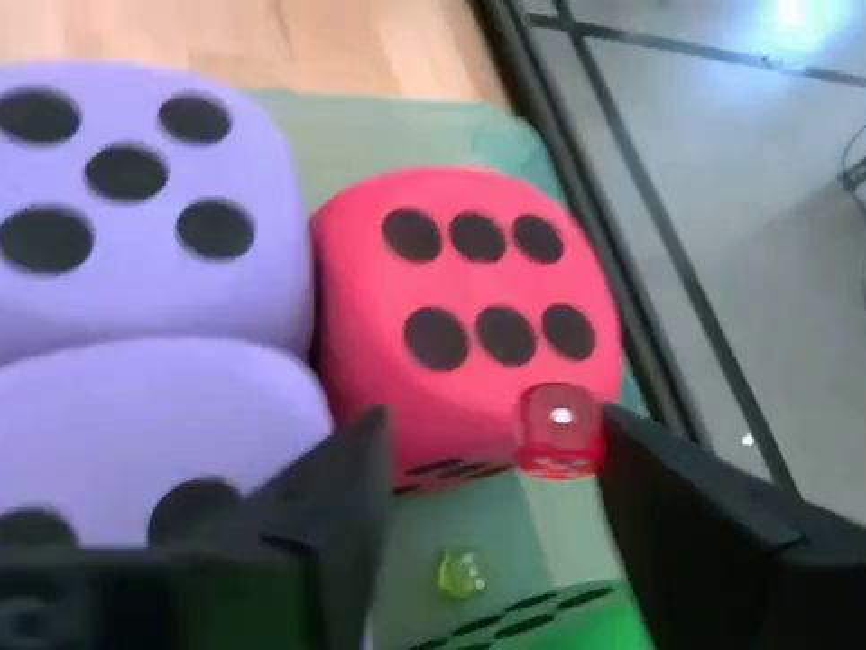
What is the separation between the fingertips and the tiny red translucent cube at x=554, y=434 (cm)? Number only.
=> 1.7
